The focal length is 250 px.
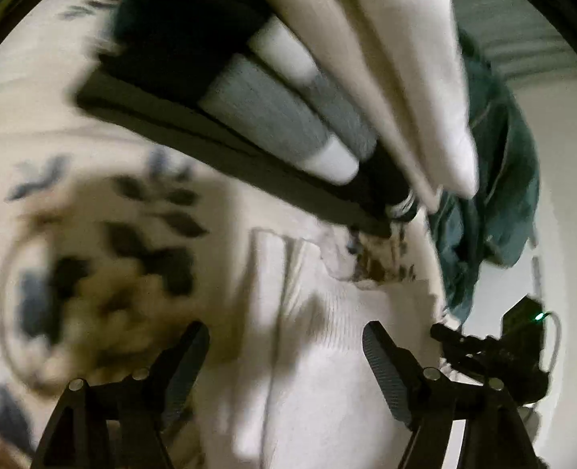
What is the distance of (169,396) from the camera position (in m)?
0.055

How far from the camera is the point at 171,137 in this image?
103mm

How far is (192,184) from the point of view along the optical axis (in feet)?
0.356

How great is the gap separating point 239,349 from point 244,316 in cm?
1.6

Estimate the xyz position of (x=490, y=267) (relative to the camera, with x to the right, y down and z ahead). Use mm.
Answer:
(718, 95, 652)

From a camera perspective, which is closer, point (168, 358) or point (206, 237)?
point (168, 358)

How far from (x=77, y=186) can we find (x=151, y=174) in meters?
0.034

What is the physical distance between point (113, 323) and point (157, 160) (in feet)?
0.233

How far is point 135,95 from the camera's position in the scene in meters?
0.085

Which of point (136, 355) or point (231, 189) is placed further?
point (231, 189)

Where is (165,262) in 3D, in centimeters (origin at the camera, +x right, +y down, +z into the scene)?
(-5.1, 1.1, 9.3)

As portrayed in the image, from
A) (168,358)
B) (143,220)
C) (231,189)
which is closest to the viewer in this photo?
(168,358)

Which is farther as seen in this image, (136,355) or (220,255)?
(220,255)

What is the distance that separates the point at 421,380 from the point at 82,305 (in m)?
0.120

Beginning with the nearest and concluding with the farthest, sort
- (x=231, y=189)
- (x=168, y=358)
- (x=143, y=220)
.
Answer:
(x=168, y=358) → (x=143, y=220) → (x=231, y=189)

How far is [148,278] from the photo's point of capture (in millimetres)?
86

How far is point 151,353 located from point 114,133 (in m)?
0.094

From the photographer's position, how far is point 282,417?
98 mm

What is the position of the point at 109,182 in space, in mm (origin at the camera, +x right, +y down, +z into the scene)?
(-72, -23, 79)

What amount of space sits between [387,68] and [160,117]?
0.116 m

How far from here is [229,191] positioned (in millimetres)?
122

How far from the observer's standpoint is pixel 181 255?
98mm

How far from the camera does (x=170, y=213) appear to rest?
99 millimetres
